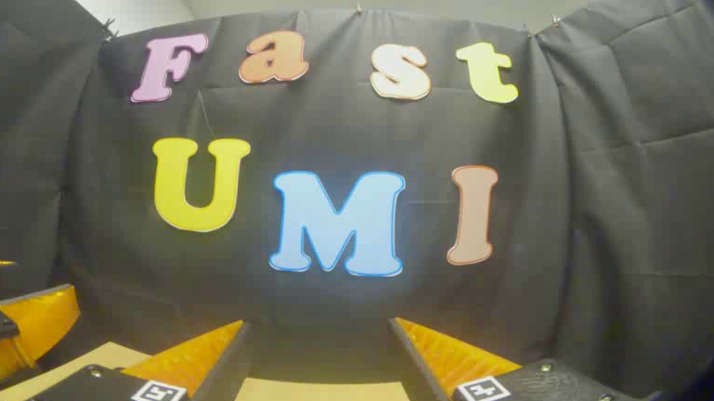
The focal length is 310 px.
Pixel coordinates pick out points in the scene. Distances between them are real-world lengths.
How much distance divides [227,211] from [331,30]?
2.787ft

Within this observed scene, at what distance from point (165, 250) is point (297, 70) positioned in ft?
2.601

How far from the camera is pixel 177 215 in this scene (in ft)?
2.469

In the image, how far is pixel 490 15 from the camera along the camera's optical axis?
1.991 metres

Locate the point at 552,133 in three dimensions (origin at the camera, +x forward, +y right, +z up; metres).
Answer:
(0.865, 0.705, 0.253)

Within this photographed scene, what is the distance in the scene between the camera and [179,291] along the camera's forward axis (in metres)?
0.722

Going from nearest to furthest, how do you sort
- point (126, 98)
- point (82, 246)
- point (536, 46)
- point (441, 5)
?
point (82, 246), point (126, 98), point (536, 46), point (441, 5)

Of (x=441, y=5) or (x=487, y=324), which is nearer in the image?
(x=487, y=324)

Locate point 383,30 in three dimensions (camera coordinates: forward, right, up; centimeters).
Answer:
(99.5, 12.8, 75.7)

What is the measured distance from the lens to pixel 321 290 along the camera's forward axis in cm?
77.1

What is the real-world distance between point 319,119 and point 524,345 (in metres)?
1.047

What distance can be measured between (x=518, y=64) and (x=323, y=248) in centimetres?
110.8

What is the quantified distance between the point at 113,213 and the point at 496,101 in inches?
54.09

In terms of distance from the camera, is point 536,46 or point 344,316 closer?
point 344,316

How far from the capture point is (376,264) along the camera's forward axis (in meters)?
0.779

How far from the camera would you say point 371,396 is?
602 mm

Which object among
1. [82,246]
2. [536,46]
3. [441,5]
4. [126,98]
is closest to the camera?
[82,246]

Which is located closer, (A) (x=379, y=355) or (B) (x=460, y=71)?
(A) (x=379, y=355)

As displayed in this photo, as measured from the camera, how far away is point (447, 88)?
931mm

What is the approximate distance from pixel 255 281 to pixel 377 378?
492 mm

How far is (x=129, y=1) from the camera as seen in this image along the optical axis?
3.984 ft

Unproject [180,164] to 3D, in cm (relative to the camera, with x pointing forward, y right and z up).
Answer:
(77.9, -53.1, 11.8)

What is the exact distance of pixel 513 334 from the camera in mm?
765
